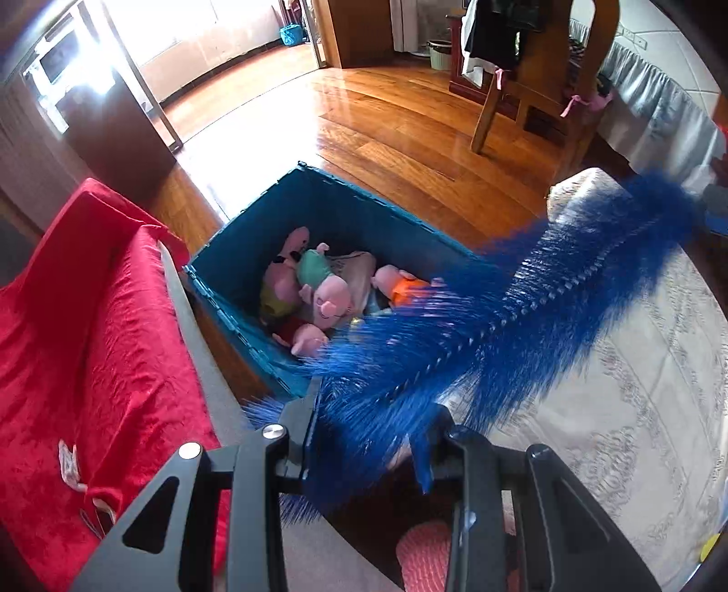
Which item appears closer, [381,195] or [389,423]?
[389,423]

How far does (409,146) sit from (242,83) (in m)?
2.181

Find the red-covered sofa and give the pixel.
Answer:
(91,318)

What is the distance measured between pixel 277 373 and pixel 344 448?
1.261 ft

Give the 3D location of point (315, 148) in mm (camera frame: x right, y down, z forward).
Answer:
(-229, -756, 1162)

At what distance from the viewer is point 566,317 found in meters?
0.079

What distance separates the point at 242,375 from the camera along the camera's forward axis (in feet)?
2.540

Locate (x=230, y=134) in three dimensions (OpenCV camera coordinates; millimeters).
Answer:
(-860, -1120, 1396)

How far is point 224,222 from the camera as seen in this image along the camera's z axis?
3.398 ft

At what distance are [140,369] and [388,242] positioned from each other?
0.580 m

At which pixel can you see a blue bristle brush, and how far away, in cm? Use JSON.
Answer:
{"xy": [500, 313], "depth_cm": 8.8}

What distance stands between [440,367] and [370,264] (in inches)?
24.99

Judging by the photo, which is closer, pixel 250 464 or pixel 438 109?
pixel 250 464

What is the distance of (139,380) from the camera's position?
34.2 cm

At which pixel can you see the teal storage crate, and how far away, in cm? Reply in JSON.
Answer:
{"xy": [345, 205], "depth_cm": 64.2}

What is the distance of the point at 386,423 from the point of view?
89mm

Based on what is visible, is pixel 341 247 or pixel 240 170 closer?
pixel 341 247

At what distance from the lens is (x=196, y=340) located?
1.579 ft

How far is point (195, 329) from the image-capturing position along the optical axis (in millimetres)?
522

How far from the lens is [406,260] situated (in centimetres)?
63.9
